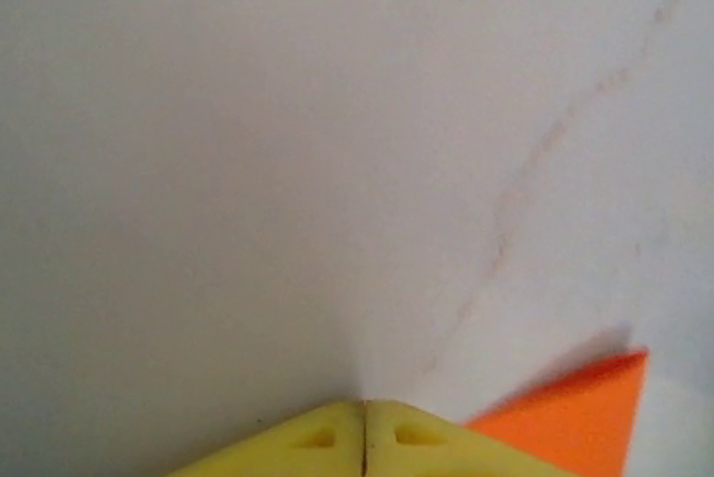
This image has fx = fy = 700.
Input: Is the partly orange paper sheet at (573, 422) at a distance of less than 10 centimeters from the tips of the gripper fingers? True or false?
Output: true
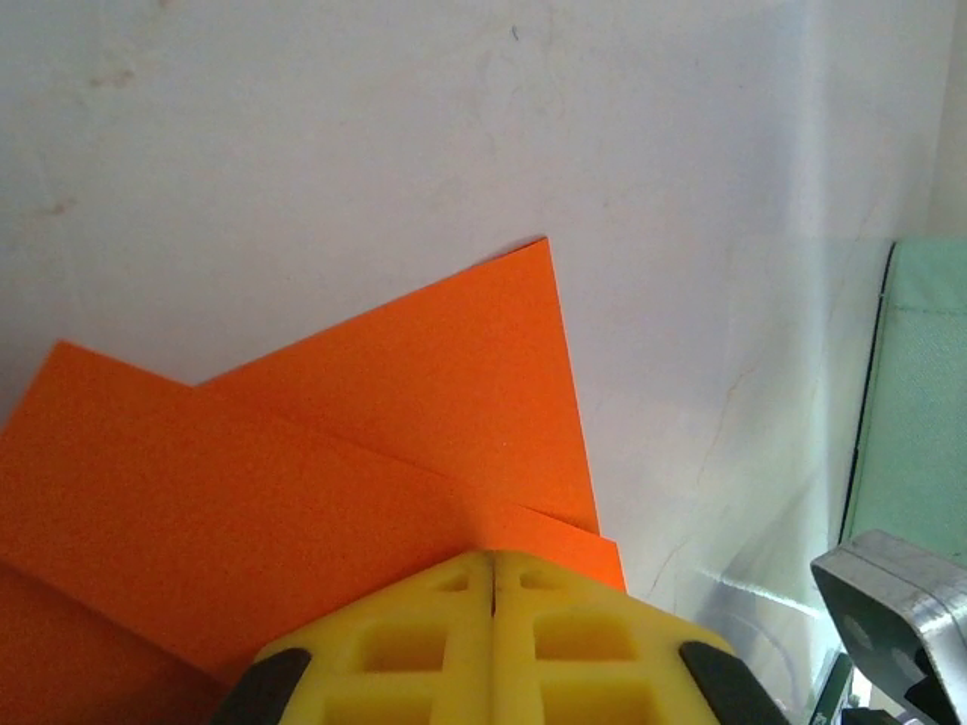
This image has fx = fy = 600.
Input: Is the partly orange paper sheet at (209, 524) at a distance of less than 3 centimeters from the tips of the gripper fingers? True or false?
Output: false
